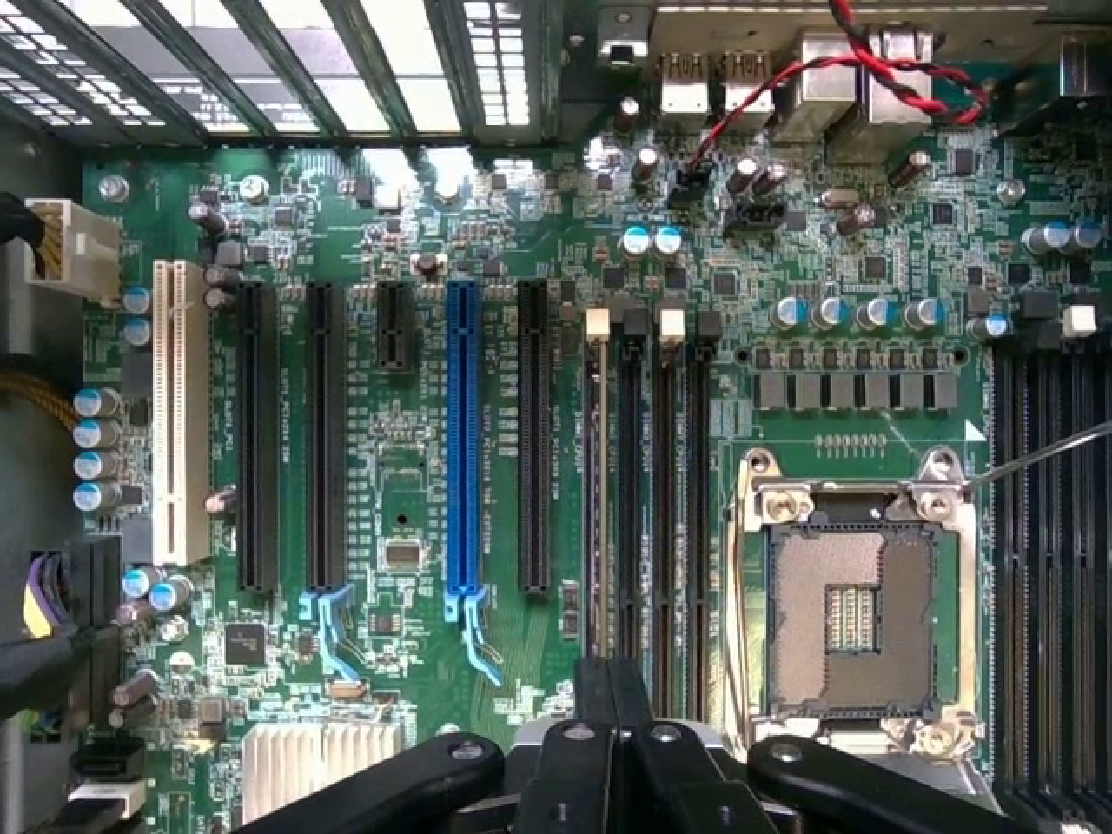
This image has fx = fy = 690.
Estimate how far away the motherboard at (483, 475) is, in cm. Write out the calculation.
Physical span ≈ 27.0 cm
Edges: (78, 491), (993, 456)
Span in pixels = √((993 - 78)² + (491 - 456)²) = 916 px
Distance = focal length · physical span / span in pixels = 690 · 27.0 / 916 = 20.3 cm
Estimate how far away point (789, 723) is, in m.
0.20
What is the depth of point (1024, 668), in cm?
20.5
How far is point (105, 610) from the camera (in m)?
0.20
